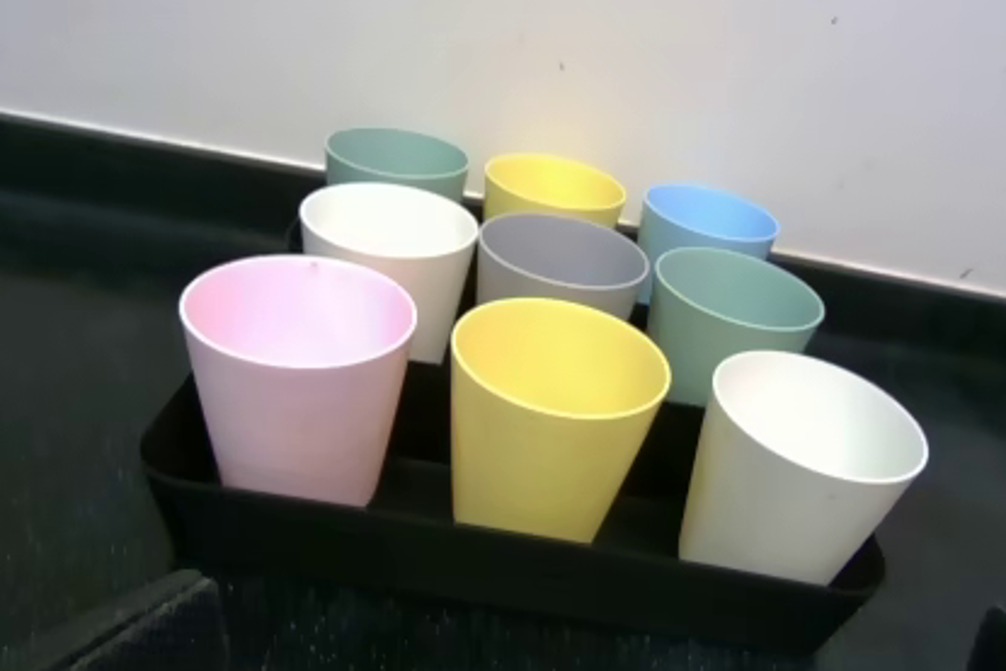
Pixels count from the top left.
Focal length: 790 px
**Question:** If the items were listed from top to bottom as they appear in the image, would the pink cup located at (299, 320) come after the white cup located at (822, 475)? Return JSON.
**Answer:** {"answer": "no"}

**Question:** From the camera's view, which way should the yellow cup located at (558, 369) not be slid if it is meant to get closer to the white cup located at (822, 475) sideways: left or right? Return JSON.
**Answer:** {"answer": "left"}

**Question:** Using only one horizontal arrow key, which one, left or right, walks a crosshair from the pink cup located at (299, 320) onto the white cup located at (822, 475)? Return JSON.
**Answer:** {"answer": "right"}

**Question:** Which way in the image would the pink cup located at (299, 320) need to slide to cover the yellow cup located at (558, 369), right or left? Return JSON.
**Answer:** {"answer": "right"}

